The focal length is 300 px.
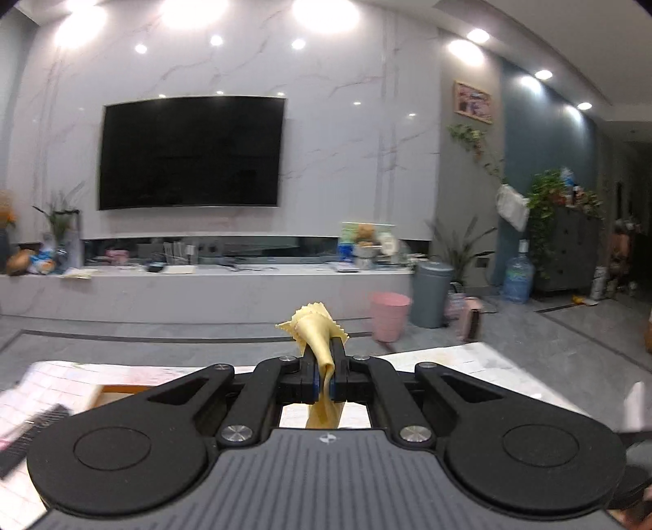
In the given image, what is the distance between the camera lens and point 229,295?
66.93 inches

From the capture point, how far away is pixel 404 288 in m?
1.981

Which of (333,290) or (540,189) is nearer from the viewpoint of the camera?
(333,290)

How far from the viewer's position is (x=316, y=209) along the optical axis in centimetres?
196.4

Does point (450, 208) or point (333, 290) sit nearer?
point (333, 290)

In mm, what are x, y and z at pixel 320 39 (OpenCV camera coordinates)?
(-57, -1619, 1653)

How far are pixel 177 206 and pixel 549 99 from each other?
375.8 centimetres

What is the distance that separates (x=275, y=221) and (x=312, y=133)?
0.624 meters

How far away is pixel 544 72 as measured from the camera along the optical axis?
2055 millimetres

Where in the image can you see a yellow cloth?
[316,326]

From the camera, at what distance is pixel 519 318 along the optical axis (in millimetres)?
2061

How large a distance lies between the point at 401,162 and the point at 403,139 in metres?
0.169

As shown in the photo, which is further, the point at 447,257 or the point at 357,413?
the point at 447,257

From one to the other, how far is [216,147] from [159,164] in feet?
1.188

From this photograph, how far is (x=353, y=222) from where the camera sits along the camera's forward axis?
2.044 meters

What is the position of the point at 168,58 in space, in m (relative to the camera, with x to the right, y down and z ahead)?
(-1.051, -1.416, 1.427)

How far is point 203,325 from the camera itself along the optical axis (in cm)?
168.2

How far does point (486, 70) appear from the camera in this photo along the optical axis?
203.3 centimetres
